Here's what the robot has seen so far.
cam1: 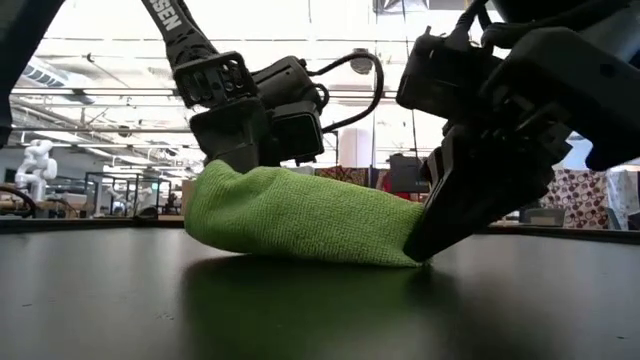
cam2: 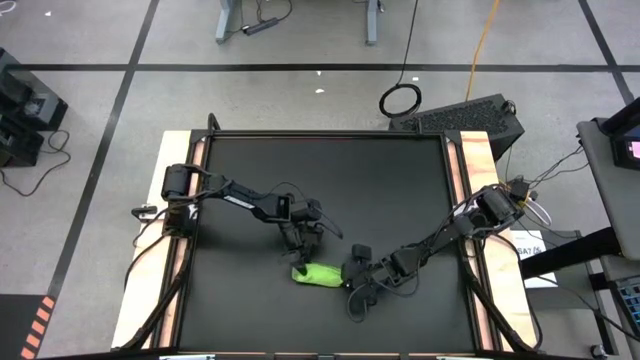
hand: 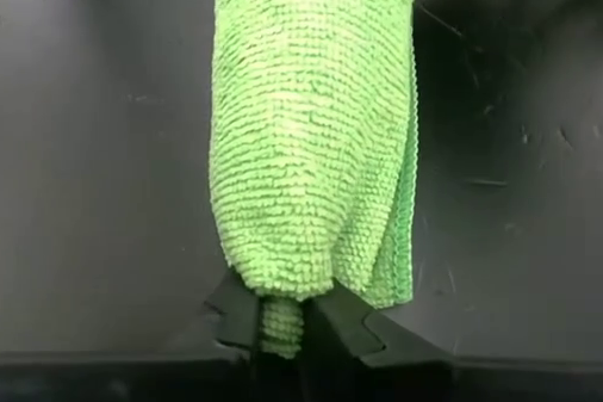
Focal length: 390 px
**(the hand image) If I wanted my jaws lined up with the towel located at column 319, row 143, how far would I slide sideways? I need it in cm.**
Close to 0.7 centimetres right.

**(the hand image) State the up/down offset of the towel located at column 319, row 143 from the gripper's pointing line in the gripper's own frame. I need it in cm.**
Roughly 3.7 centimetres up.

